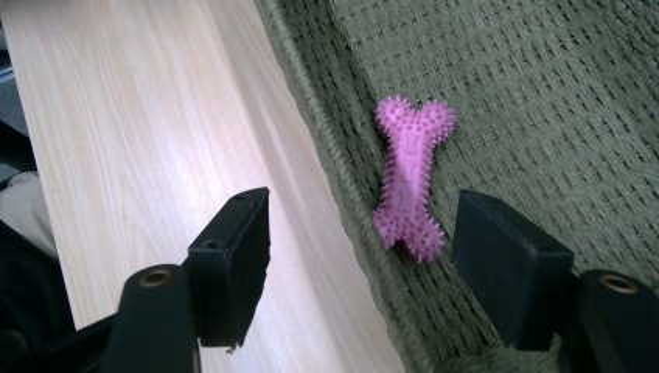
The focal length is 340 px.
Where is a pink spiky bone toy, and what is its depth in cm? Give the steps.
Pixel: (412, 182)
Edge pixels: (404, 243), (416, 108)
Size in the image = sqrt((416 - 404)^2 + (243 - 108)^2) = 136 px
Actual size: about 9.7 cm
Distance = focal length * actual size / size in the image = 340 * 9.7 / 136 = 24.2 cm
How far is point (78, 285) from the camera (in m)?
0.270
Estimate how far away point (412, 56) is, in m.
0.284
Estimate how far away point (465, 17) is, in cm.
28.7
